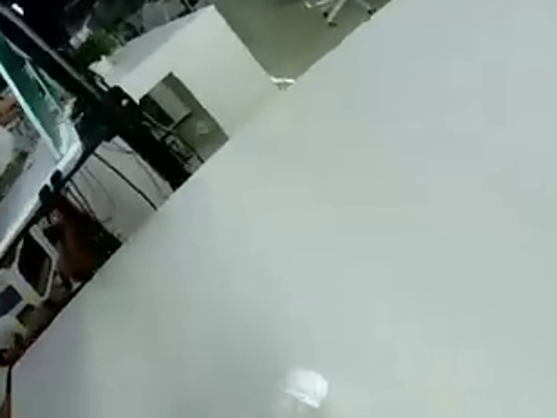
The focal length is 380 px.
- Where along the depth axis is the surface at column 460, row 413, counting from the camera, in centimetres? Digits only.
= 17.4
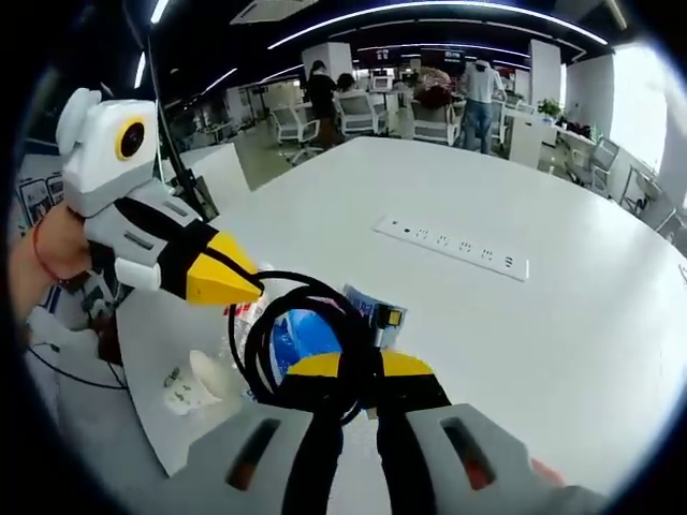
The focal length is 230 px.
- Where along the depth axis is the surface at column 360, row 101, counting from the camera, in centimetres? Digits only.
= 227.5
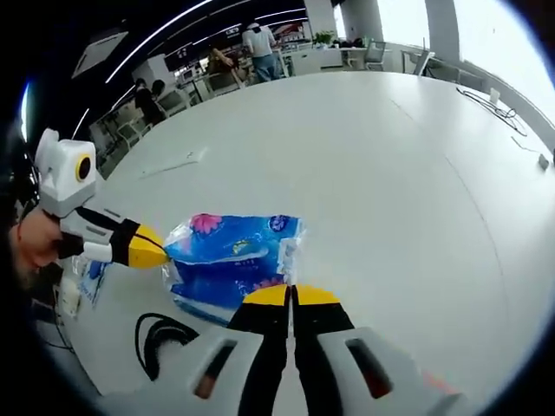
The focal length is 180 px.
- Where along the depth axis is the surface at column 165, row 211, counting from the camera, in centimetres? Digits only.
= 25.8
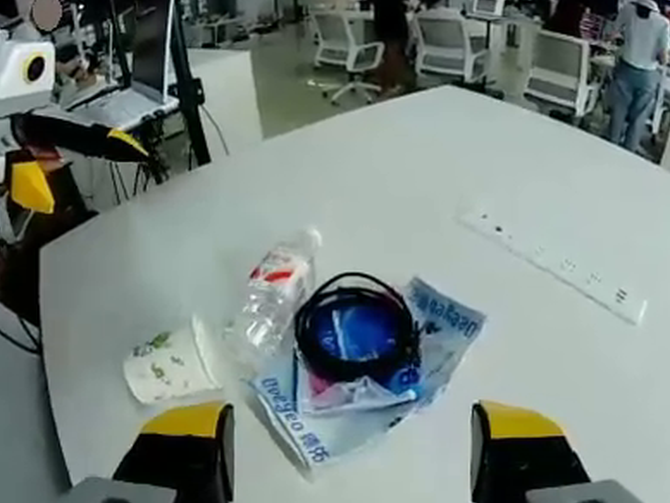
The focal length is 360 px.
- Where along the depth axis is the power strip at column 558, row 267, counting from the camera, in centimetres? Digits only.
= 40.5
